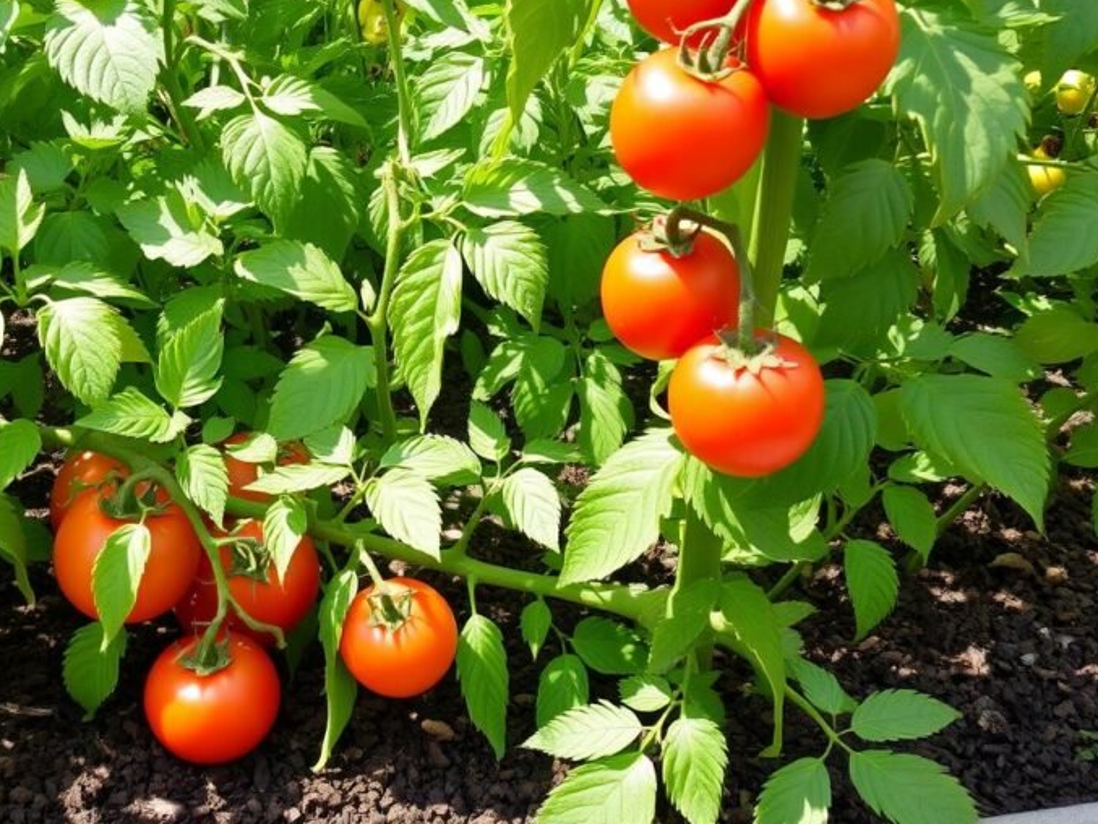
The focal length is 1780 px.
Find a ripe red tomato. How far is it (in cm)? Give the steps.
Location: (686, 127)
Edges: (612, 120), (764, 133)
Size in the image = sqrt((764 - 612)^2 + (133 - 120)^2) = 153 px
True size ≈ 5.9 cm
Depth = focal length * true size / size in the image = 1780 * 5.9 / 153 = 68.6 cm
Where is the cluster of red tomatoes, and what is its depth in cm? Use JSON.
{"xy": [714, 148], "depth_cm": 68.5}
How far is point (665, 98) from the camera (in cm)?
68.5
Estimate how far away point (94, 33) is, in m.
0.929
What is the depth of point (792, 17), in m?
0.675
